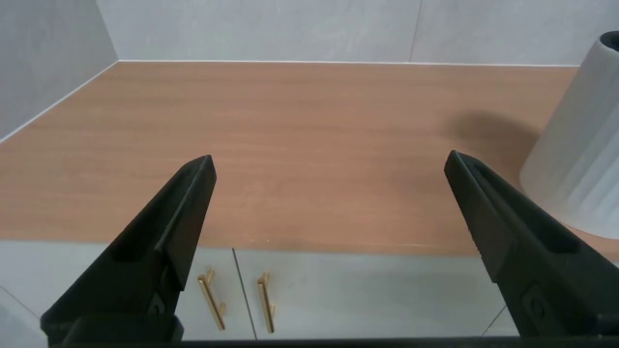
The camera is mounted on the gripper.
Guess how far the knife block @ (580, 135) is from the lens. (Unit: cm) 35.2 cm
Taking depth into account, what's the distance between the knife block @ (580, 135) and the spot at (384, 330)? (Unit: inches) 16.8 in
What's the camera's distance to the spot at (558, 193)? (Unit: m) 0.390 m
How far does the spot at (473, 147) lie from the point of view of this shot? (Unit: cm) 52.7 cm
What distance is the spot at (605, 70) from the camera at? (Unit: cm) 32.0 cm
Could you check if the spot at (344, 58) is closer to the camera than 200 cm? yes
